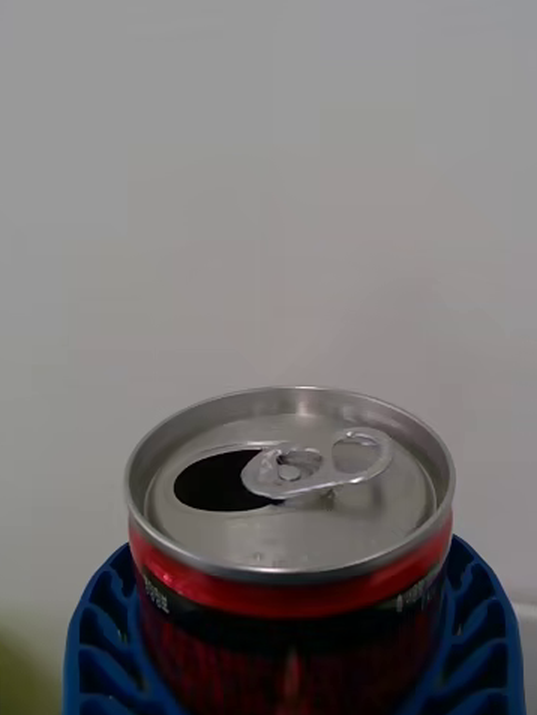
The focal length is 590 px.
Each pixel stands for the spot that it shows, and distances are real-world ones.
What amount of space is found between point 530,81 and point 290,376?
0.109 m

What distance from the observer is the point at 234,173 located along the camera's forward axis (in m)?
0.166

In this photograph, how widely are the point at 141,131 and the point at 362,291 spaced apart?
0.078 meters

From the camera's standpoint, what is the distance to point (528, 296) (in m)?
0.169

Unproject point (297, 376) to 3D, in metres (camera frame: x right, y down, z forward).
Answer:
(0.010, 0.006, 0.193)

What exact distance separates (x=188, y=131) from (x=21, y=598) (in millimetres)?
213

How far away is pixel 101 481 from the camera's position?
22.5 centimetres

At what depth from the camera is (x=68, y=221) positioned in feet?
0.589

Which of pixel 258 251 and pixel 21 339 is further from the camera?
pixel 21 339

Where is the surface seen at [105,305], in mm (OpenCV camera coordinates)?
(-52, -17, 191)

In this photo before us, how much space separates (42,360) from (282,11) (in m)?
0.133

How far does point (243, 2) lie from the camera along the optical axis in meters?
0.146

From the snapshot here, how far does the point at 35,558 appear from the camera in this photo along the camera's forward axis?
249 mm

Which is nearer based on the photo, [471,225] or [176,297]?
[471,225]

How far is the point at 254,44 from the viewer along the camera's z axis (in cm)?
15.0

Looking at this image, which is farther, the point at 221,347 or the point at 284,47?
the point at 221,347

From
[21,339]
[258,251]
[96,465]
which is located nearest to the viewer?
[258,251]

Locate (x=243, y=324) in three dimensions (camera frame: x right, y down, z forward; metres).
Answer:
(-0.008, -0.011, 0.187)

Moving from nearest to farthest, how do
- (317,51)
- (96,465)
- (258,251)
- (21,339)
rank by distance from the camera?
(317,51) → (258,251) → (21,339) → (96,465)

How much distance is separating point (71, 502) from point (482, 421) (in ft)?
0.512

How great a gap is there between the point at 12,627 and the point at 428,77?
0.918ft

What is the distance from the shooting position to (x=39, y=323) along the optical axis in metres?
0.197

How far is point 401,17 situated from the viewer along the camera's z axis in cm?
14.2
